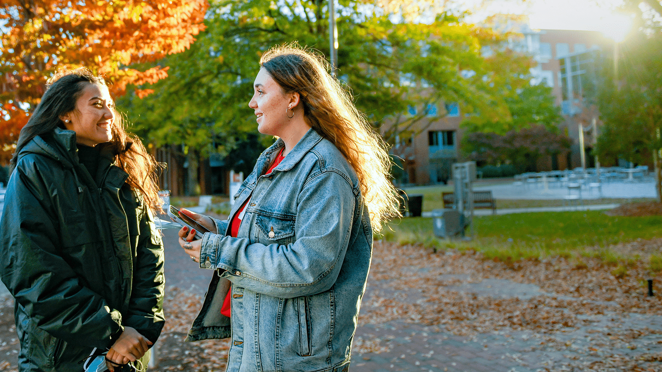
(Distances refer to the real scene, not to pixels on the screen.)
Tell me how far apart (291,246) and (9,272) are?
1092mm

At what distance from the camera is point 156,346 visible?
4719 mm

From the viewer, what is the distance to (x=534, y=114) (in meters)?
46.5

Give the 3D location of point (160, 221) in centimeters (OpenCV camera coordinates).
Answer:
(-79, 17, 232)

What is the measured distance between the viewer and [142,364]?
2319mm

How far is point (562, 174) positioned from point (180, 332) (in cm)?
3836

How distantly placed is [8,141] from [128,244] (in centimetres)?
421

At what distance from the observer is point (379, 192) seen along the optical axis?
2.16 meters

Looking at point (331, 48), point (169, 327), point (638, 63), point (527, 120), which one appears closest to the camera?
point (169, 327)

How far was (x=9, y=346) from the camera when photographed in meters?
5.07

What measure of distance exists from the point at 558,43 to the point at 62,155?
6931 centimetres

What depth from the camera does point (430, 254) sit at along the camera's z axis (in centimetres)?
1055

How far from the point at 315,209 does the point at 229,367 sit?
720 mm

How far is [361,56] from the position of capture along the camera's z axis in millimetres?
11066

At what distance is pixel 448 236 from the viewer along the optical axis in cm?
1223

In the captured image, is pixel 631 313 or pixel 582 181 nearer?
pixel 631 313

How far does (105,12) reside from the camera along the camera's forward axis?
5362mm

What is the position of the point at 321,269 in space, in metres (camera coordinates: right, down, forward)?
(-0.03, 0.28, 1.70)

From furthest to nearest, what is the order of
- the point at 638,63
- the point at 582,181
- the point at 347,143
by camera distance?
the point at 582,181, the point at 638,63, the point at 347,143

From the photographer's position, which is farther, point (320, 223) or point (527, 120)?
point (527, 120)

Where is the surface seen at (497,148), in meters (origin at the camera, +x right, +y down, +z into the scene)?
(14.70, -3.31, 44.76)

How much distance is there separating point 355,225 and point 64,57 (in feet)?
15.3

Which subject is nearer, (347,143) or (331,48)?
(347,143)
